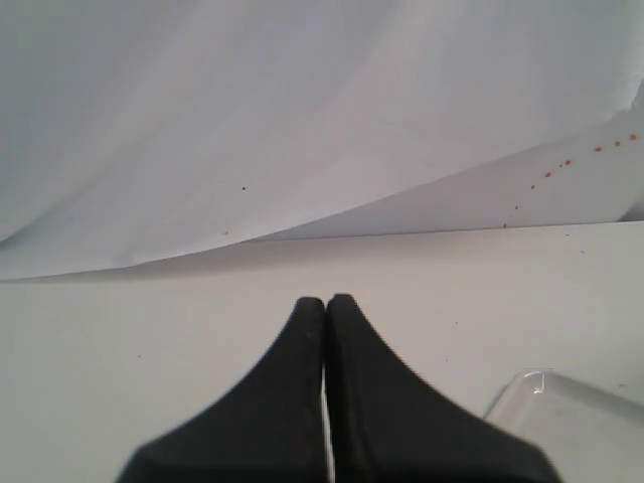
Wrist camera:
The range from the camera to point (593, 250) is 24.6 inches.
The distance between the lens and point (105, 463) is 14.4 inches.
Along the camera's viewing axis, point (342, 132) is 22.7 inches out.
The scene depth at point (353, 88) is 21.8 inches.
The photo places point (630, 95) at a depth of 22.1 inches.
Point (219, 35) is at a depth of 21.2 inches.
The distance separating point (219, 35) and point (593, 250) is roughly 20.3 inches.
